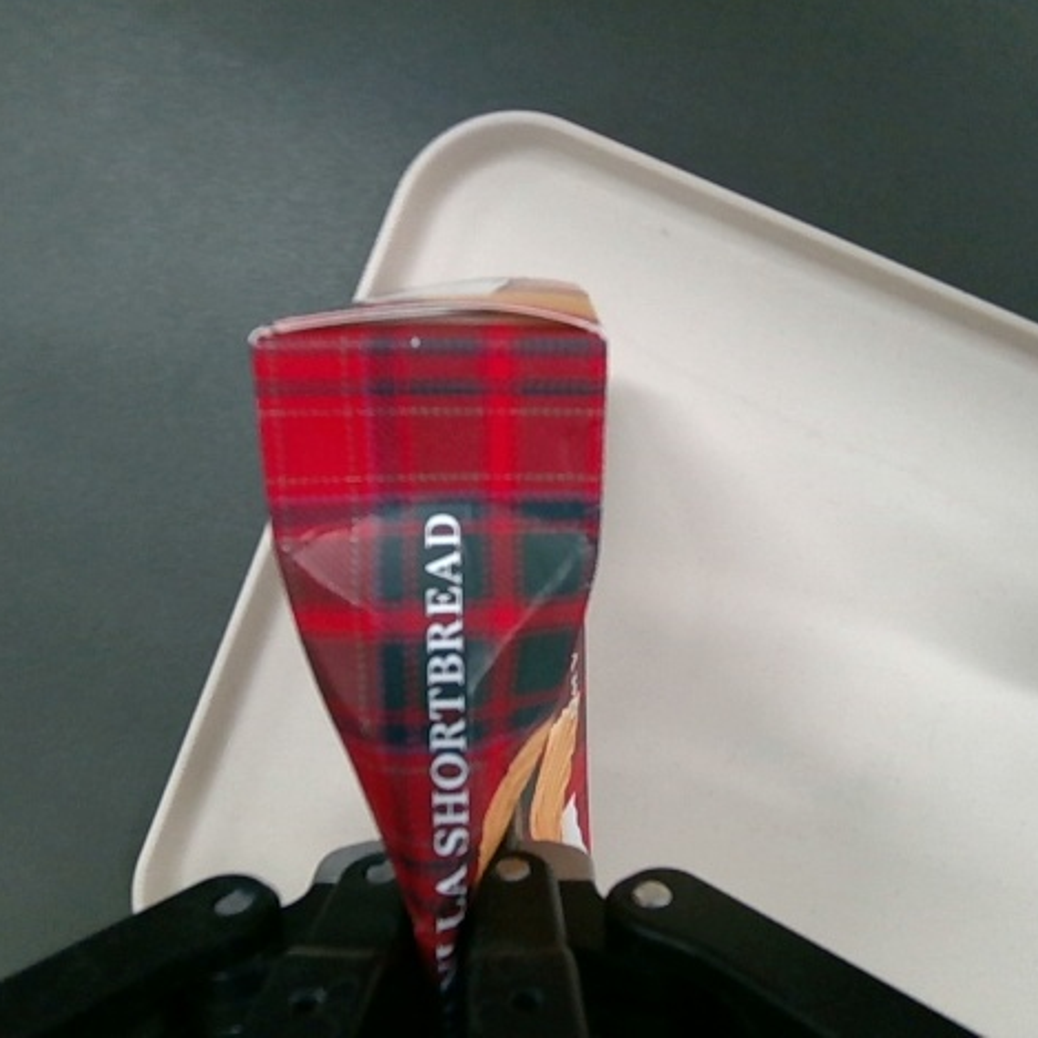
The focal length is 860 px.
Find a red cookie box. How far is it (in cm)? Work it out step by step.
Position in the image: (434, 618)
Edge pixels: (426, 302), (455, 981)
Size in the image = sqrt((455 - 426)^2 + (981 - 302)^2) = 680 px
Real size ≈ 8.4 cm
Depth = focal length * real size / size in the image = 860 * 8.4 / 680 = 10.6 cm
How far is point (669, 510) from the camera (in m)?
0.25
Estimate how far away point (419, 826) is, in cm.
10.3
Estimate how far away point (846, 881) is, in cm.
25.5
